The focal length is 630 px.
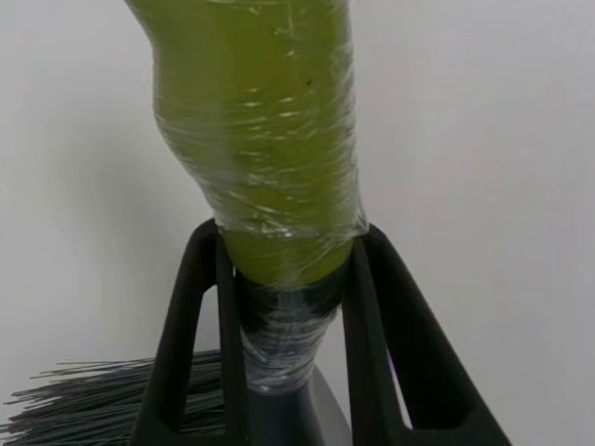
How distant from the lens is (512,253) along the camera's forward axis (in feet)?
0.724

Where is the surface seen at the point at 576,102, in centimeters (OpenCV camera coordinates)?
(9.0, -3.8, 21.5)

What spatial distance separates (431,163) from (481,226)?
0.028 meters

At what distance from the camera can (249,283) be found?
10.9 cm

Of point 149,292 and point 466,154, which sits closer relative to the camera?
point 466,154

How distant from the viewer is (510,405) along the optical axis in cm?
22.4

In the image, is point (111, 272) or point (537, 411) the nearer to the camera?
point (537, 411)

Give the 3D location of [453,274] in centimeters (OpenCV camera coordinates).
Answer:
(5.4, 1.8, 22.4)

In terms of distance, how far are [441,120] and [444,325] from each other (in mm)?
71

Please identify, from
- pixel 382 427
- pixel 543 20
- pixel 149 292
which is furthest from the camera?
pixel 149 292

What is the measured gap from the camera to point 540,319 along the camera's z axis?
0.723 feet

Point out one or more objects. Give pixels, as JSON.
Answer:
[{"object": "brush", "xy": [253, 99]}]

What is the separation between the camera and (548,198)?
0.218 metres

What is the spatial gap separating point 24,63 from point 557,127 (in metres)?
0.198

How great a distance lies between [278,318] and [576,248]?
14.2 cm

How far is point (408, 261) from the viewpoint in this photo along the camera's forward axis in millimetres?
226

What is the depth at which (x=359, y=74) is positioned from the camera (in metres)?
0.225

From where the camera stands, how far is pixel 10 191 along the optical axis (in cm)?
25.0
